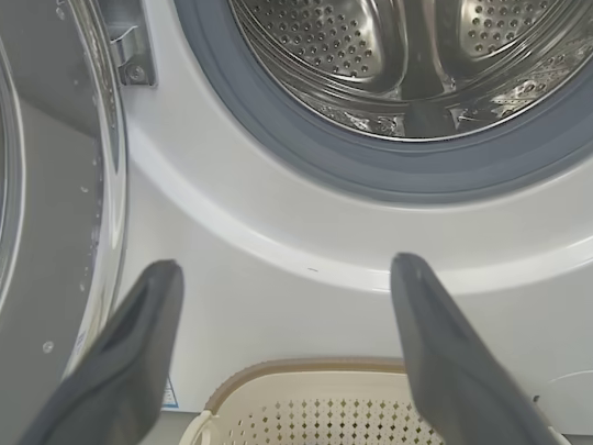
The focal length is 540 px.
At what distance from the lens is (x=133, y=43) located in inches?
12.86

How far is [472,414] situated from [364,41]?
0.568 meters

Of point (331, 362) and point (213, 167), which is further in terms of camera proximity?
point (331, 362)

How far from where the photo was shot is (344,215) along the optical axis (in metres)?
0.421

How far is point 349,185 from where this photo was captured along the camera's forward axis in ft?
1.325

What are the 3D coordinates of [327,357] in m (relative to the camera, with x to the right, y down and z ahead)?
(0.027, 0.121, 0.503)

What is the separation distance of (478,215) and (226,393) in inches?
9.98

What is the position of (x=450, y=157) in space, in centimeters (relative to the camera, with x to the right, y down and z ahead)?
(11.3, -4.8, 40.1)

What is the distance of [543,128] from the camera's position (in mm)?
377

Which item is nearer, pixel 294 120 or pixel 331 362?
pixel 294 120

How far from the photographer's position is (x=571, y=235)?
41.2 centimetres

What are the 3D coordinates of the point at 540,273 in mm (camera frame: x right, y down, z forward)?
(188, 39, 425)

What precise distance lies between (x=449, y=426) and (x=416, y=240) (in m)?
0.357

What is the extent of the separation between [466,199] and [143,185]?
9.39 inches

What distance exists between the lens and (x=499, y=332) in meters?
0.466

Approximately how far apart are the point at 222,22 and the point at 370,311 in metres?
0.262

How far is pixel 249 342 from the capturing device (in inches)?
19.75

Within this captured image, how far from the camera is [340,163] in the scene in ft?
1.285

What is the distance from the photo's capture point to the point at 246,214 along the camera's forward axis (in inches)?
16.76

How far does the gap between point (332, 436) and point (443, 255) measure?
218 millimetres
